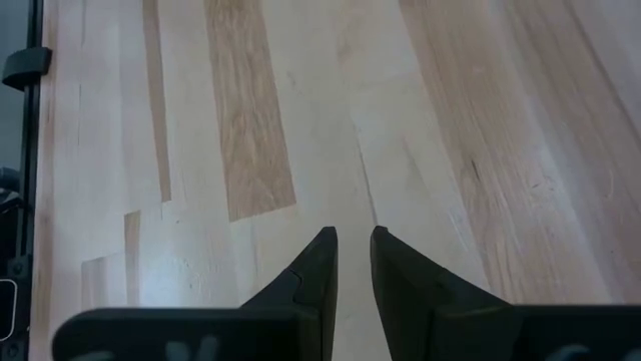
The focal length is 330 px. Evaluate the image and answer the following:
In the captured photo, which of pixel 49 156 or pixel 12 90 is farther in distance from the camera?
pixel 12 90

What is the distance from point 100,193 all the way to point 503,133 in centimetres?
26.9

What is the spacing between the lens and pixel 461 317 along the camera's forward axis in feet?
0.165

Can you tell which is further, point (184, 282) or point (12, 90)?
point (12, 90)

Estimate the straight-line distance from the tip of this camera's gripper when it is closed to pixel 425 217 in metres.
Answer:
0.068

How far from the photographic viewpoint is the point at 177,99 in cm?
23.3

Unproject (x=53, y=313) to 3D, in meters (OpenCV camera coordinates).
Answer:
(-0.196, 0.095, 0.235)

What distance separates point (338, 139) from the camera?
186 millimetres

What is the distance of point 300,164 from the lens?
191mm

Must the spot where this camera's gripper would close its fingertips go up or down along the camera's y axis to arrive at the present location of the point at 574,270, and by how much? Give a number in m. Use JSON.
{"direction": "down", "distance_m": 0.019}

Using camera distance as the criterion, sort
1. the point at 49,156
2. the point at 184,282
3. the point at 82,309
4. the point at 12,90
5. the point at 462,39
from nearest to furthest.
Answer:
the point at 462,39
the point at 184,282
the point at 82,309
the point at 49,156
the point at 12,90

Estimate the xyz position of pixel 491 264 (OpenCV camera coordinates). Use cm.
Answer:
(7.8, 3.8, 15.0)

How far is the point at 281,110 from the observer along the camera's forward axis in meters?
0.202

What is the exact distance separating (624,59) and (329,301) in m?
0.175

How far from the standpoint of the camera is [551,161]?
149 mm

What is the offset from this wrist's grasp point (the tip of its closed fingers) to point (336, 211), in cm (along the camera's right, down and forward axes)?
(-0.3, -0.3, 7.0)

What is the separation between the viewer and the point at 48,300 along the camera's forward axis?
0.784ft

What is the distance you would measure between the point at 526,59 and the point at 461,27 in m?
0.038

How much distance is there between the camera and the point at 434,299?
61 mm

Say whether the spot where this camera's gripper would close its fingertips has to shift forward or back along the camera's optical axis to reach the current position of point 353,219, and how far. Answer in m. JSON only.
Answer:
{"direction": "forward", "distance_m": 0.066}

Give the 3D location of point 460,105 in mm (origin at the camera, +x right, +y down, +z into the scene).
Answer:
(71, -40, 167)

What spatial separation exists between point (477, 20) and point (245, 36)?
5.72 inches

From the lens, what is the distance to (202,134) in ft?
0.721

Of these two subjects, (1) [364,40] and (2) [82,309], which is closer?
(1) [364,40]

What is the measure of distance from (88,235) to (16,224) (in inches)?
3.15

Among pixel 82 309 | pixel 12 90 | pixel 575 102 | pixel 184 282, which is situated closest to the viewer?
pixel 575 102
